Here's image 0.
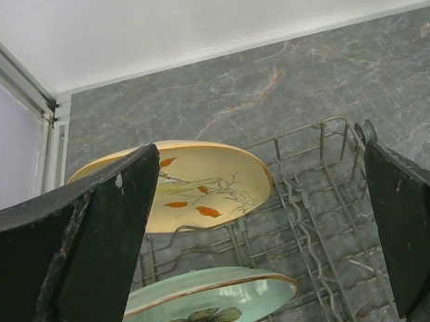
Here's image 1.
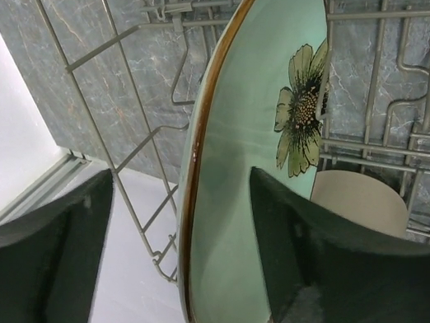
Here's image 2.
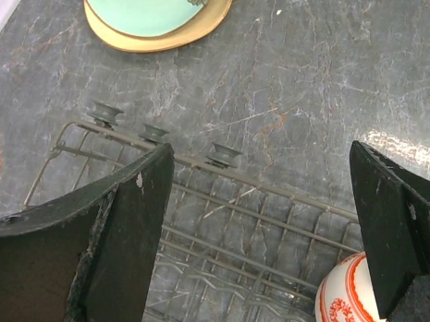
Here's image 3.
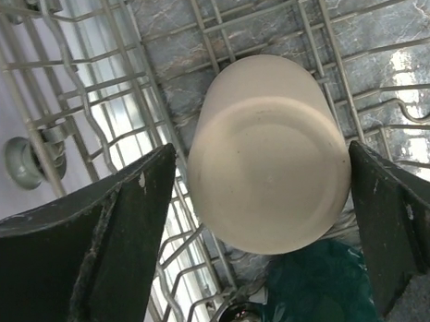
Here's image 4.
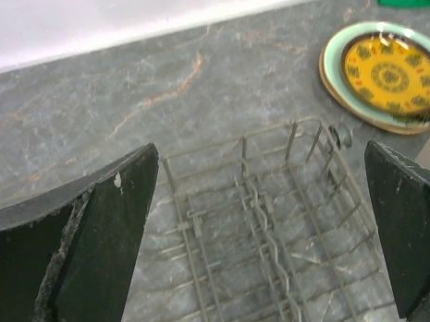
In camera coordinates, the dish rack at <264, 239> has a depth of forty-one centimetres.
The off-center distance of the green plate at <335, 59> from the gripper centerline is ten centimetres to the right.
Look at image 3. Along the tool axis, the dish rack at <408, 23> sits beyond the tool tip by thirteen centimetres.
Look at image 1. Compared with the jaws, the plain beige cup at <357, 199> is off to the right.
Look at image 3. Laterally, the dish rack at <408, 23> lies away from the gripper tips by eleven centimetres to the right.
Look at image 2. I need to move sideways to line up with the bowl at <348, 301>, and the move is six centimetres to the right.
